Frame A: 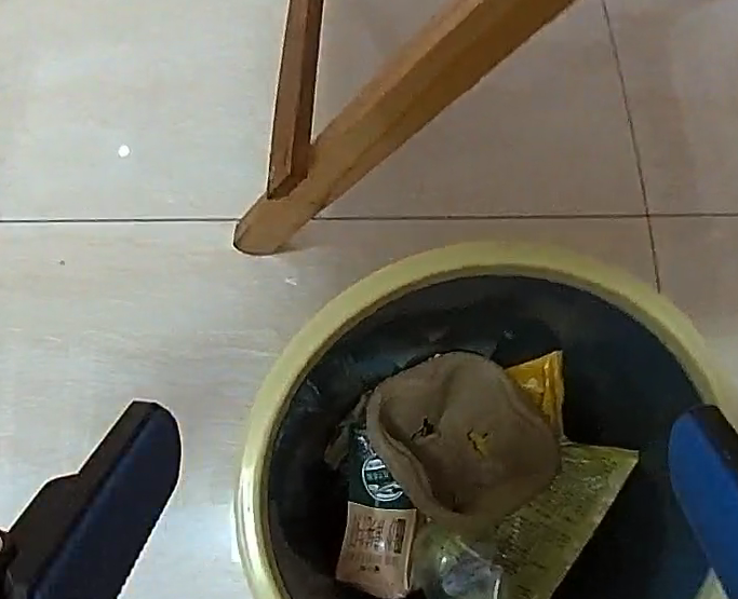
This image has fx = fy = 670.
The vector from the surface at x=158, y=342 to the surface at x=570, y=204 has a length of 0.437 meters.
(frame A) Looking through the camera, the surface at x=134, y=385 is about 0.614 meters away.
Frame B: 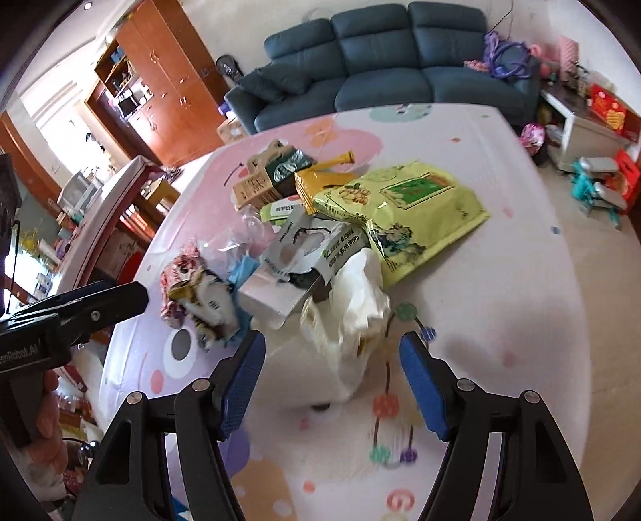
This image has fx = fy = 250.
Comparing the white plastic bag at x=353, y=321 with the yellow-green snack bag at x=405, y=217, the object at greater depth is the yellow-green snack bag.
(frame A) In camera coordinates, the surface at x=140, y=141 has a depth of 0.683 meters.
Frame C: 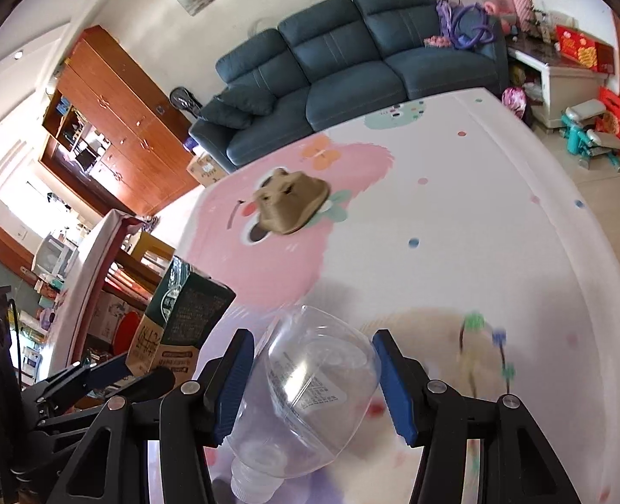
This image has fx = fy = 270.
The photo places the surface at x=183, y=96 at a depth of 2.073 meters.
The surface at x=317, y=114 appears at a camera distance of 1.412 meters.
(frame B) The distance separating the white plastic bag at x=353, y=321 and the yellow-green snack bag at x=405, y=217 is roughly 0.107 meters.
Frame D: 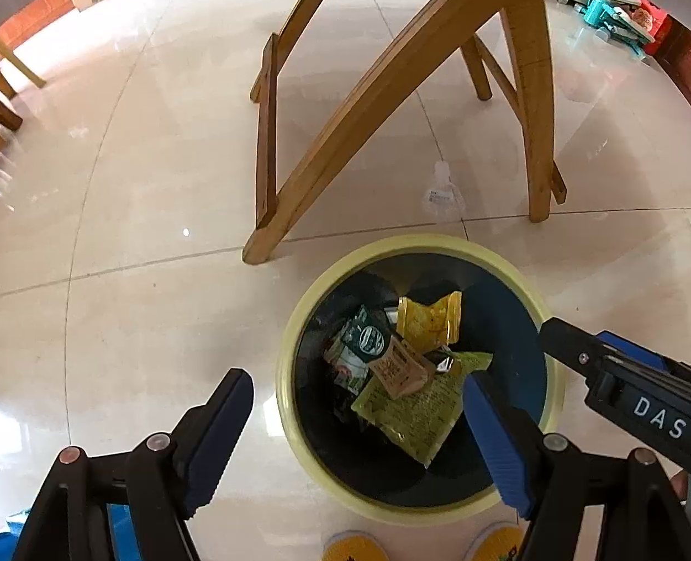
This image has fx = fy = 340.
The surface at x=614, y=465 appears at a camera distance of 0.062 meters.
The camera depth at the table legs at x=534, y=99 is 0.298 meters.
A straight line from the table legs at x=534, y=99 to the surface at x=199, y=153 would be 0.661 meters long.
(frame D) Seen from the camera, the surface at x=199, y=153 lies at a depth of 0.675 meters.
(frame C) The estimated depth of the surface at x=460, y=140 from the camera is 0.307 meters.
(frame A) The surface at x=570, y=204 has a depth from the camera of 0.662 meters.
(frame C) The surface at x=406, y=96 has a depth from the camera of 1.247 meters.
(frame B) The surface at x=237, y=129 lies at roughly 1.917 meters from the camera.
